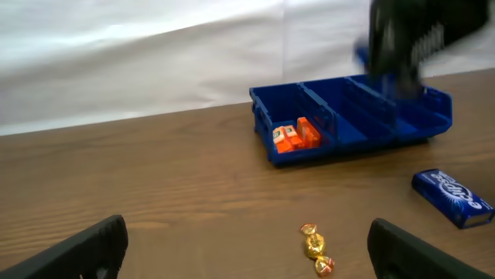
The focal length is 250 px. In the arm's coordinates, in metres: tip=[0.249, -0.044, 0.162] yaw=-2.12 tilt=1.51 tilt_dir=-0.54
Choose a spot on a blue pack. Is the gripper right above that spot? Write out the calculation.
Blue pack: at (452, 197)
Spot straight below the gripper: below the image
Error right in the image ≈ 0.225 m
Error up in the image ≈ 0.165 m
Image right, in the arm's axes = (cos(yaw), sin(yaw)) = (cos(-2.12), sin(-2.12)) = (-0.522, -0.853)
Image up, in the arm's axes = (-sin(yaw), cos(yaw)) = (0.853, -0.522)
Move = error right × image right + error up × image up = 0.225 × (-0.522, -0.853) + 0.165 × (0.853, -0.522) = (0.023, -0.278) m
Target = tip + move = (0.249, -0.044) + (0.023, -0.278) = (0.272, -0.322) m
Length of the move = √(0.023² + (-0.278)²) = 0.279 m
Lined up (within 0.02 m)? 0.279 ≥ 0.02, so no
